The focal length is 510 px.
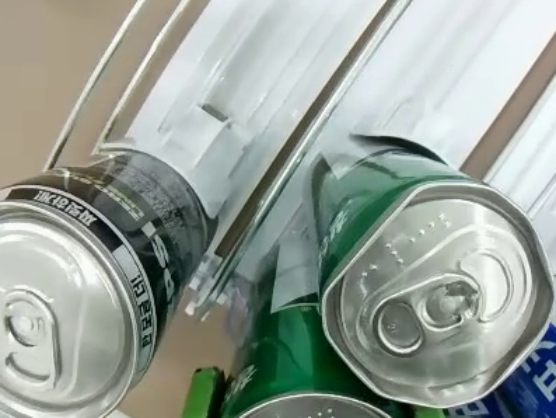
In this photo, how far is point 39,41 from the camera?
0.227 m

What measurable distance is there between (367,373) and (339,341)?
0.010 metres

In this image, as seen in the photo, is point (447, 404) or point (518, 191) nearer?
point (447, 404)

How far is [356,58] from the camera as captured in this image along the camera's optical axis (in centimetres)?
21.9

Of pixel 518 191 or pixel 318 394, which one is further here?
pixel 518 191

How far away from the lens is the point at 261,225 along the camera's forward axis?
0.774 ft

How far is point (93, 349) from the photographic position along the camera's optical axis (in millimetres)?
100

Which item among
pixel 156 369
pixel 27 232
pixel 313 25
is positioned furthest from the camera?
pixel 156 369

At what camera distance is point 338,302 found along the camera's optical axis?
100 millimetres

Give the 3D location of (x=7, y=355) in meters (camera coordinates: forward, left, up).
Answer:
(0.100, 0.061, -0.031)

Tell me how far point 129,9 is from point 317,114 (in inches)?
4.05

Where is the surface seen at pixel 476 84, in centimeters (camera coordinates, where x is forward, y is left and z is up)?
(22.0, -9.1, 5.9)

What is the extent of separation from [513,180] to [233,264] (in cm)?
14.1

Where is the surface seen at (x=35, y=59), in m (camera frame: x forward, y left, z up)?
(0.229, 0.122, 0.076)

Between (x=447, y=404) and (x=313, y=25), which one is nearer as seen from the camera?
(x=447, y=404)

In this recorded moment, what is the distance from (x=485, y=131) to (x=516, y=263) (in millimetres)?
143

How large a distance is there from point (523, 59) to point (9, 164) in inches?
10.22

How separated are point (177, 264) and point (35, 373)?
4.6cm

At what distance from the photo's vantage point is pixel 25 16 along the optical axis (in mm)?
224

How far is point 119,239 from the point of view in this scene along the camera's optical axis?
0.102m

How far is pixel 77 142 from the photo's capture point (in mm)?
237

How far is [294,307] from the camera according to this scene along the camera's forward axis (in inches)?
6.02

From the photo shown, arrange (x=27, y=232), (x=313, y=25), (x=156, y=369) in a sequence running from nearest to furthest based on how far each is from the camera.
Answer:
(x=27, y=232), (x=313, y=25), (x=156, y=369)
